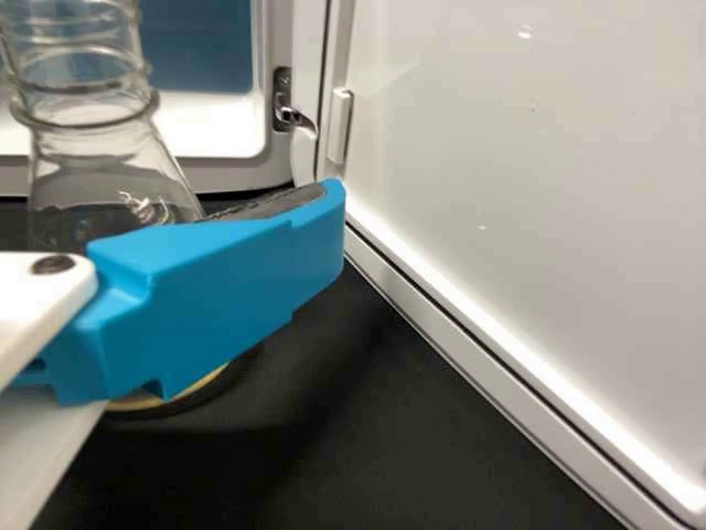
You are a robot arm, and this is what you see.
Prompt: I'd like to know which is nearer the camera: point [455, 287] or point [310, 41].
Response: Going with point [455, 287].

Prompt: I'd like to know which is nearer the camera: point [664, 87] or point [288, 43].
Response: Going with point [664, 87].

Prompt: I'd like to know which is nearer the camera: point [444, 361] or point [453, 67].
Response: Going with point [453, 67].

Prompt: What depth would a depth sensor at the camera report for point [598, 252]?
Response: I'd estimate 15.1 centimeters.

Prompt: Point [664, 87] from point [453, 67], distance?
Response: It comes to 7.5 centimeters.

